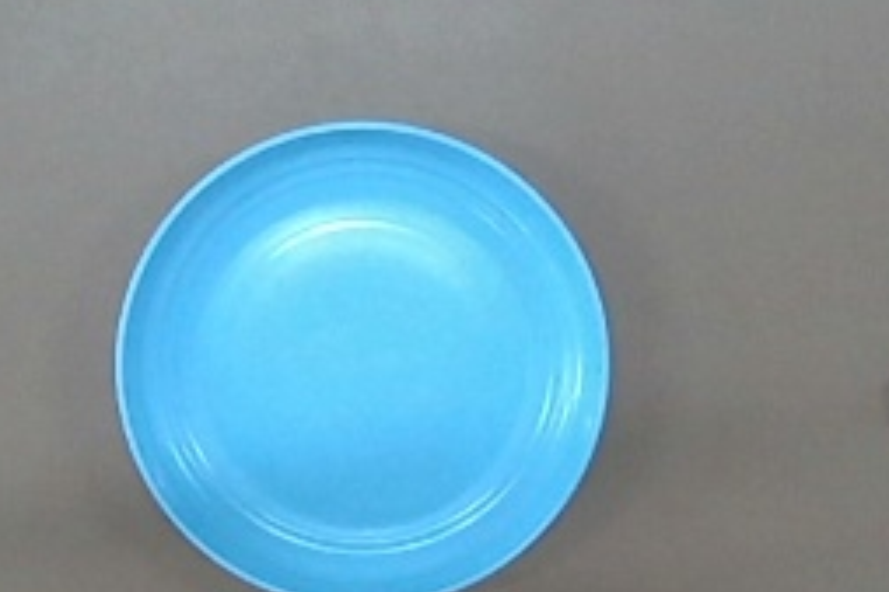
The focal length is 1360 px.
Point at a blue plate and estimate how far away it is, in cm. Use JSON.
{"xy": [365, 338], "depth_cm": 56.2}
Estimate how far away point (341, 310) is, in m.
0.560
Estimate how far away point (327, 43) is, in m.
0.545
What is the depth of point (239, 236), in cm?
55.2
